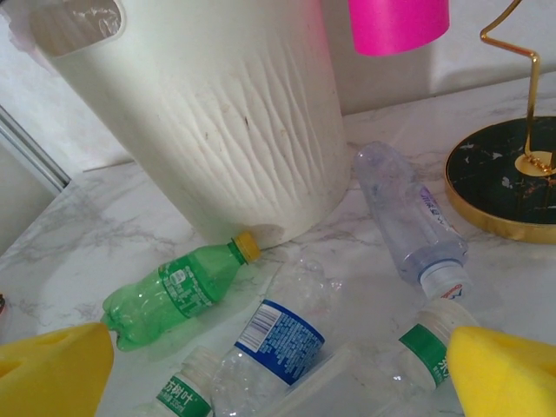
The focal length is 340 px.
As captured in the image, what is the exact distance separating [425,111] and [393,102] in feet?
0.199

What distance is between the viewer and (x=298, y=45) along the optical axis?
269 mm

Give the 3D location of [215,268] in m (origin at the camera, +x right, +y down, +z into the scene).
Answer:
(-0.059, 0.054, 0.322)

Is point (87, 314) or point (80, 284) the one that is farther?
point (80, 284)

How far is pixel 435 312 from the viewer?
227 millimetres

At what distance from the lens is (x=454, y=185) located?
0.322 meters

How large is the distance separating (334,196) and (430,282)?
156 millimetres

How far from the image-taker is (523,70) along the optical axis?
0.440 m

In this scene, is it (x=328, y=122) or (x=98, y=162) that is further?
(x=98, y=162)

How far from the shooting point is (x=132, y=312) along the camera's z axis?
308mm

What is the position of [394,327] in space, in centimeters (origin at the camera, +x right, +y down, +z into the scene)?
(9.2, 9.2, 26.8)

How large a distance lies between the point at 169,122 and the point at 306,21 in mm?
135

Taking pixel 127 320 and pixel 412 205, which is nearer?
pixel 412 205

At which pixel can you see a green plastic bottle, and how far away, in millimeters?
[169, 292], 310 millimeters

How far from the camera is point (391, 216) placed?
0.287 m

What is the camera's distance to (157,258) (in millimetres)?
439

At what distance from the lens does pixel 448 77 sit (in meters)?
0.466

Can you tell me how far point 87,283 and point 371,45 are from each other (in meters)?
0.444
